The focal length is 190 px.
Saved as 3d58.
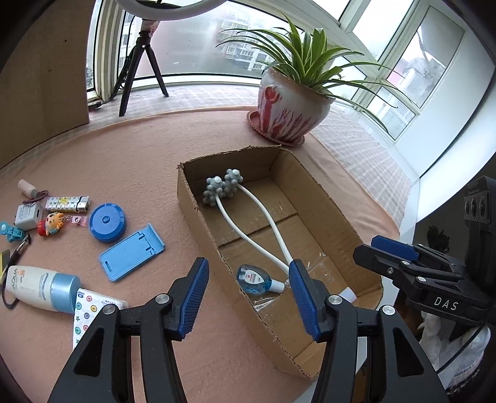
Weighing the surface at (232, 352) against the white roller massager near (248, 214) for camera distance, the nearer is the surface at (232, 352).
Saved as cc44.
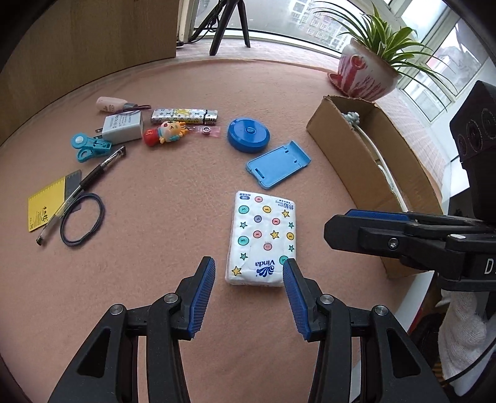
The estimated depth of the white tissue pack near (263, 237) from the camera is fourteen centimetres.
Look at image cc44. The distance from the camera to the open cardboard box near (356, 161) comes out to nineteen centimetres.
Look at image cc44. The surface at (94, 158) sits sixteen centimetres from the camera.
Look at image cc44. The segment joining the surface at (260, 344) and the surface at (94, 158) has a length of twenty-five centimetres.
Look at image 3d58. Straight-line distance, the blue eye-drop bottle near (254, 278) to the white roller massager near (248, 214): nine centimetres.
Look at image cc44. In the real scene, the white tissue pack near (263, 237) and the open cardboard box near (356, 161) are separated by fifteen centimetres, point to point.
